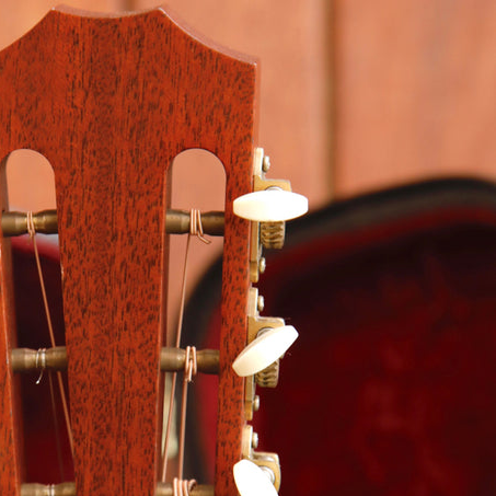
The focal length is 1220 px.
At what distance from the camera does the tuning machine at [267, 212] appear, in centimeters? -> 25.9 centimeters.
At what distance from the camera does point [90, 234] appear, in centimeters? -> 27.3 centimeters.
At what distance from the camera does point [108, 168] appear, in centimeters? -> 27.1 centimeters.
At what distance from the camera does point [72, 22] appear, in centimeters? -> 26.8 centimeters.
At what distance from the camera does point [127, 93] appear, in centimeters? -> 26.7 centimeters.
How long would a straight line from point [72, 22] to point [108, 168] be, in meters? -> 0.033 meters.
